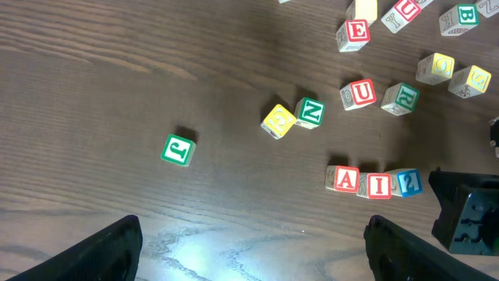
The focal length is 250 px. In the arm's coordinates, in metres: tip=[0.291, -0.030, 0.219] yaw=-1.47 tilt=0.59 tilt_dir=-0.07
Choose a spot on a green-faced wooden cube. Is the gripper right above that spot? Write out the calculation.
Green-faced wooden cube: pixel (179, 148)
Where the gripper would land: (228, 189)
Gap right in the image ≈ -0.059 m
Gap up in the image ≈ 0.047 m
Image right, in the arm's axes = (cos(yaw), sin(yaw)) = (cos(-1.47), sin(-1.47)) = (0.101, -0.995)
Image up, in the arm's axes = (-sin(yaw), cos(yaw)) = (0.995, 0.101)
Move = gap right × image right + gap up × image up = -0.059 × (0.101, -0.995) + 0.047 × (0.995, 0.101) = (0.041, 0.063) m
Target = tip + move = (0.291, -0.030) + (0.041, 0.063) = (0.332, 0.033) m
Distance to move = √(0.041² + 0.063²) = 0.075 m
Lined up (within 0.02 m)? 0.075 ≥ 0.02, so no
